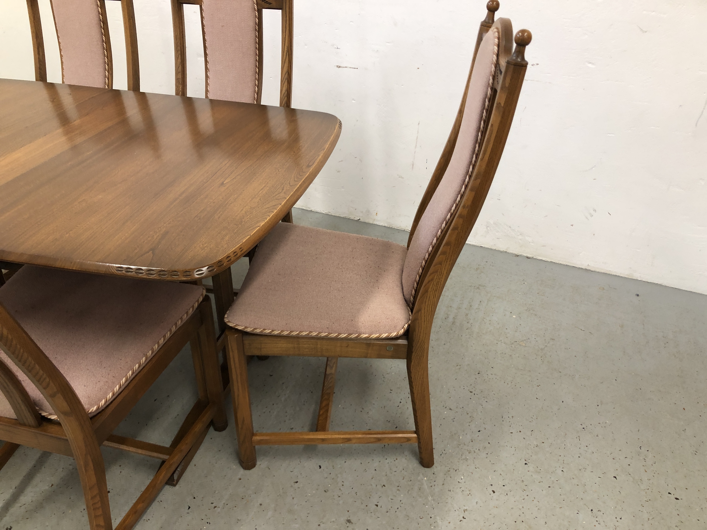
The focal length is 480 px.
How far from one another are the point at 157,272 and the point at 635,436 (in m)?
1.39

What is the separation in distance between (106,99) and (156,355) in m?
0.91

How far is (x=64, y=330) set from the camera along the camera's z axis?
98cm

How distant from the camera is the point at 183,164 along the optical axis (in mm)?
1096

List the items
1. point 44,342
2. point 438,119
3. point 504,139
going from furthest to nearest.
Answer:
point 438,119, point 44,342, point 504,139

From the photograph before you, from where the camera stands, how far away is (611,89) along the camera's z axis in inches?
70.1

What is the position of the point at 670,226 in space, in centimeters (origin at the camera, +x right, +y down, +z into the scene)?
(130, -16, 196)

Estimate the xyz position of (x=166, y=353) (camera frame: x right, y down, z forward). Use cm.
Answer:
(-41, 19, 104)

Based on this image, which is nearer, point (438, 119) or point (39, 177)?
point (39, 177)

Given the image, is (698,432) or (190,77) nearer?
(698,432)

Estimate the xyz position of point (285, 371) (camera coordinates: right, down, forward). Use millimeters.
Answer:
(-221, 347, 1560)

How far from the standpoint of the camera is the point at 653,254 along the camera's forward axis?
204 centimetres

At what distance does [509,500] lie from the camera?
1220 millimetres

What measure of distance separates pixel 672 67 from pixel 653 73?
0.19 ft

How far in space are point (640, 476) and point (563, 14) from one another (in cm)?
153

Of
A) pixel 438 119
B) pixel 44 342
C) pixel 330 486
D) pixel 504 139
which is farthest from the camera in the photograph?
pixel 438 119

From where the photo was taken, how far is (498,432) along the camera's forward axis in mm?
1390

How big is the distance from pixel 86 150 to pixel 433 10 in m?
1.36

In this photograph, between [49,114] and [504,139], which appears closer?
[504,139]

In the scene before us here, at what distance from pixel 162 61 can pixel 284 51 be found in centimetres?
105

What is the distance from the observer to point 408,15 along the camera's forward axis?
1.86 metres

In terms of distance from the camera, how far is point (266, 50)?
6.86ft

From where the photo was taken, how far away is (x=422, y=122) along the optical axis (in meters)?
2.04
